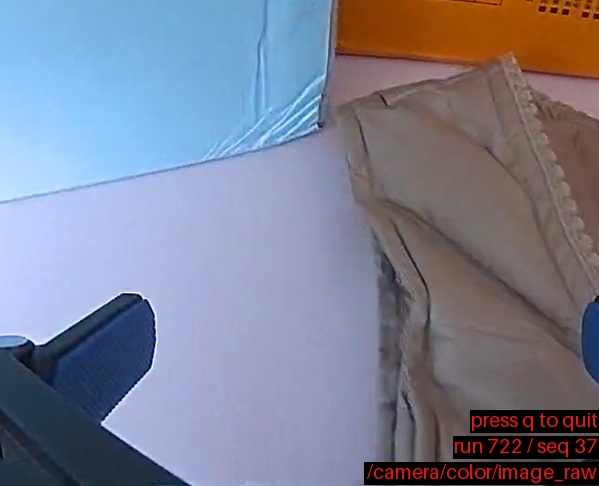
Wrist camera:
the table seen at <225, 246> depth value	191 mm
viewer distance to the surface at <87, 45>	173 mm
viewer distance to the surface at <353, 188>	199 mm
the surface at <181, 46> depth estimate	184 mm
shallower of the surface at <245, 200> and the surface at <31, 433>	the surface at <31, 433>
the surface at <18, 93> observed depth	180 mm
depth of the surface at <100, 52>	177 mm
